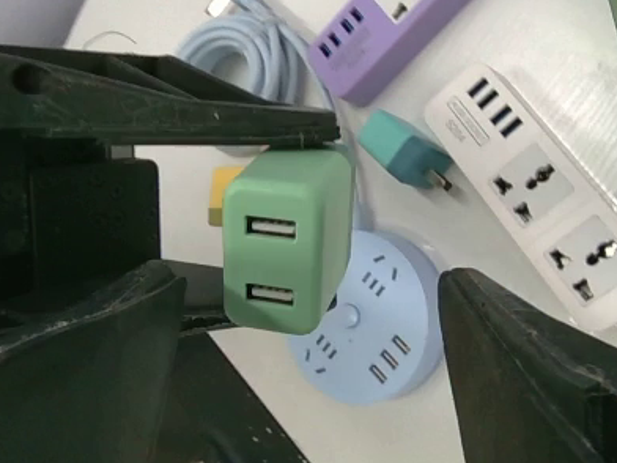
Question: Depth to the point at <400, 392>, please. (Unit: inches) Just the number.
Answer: 14.7

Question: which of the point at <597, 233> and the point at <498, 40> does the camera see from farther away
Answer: point at <498, 40>

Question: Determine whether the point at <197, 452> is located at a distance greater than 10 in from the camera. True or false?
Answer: True.

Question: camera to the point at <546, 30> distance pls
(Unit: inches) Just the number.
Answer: 13.8

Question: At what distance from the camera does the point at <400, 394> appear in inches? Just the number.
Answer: 14.9

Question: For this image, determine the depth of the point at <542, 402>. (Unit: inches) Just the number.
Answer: 3.2

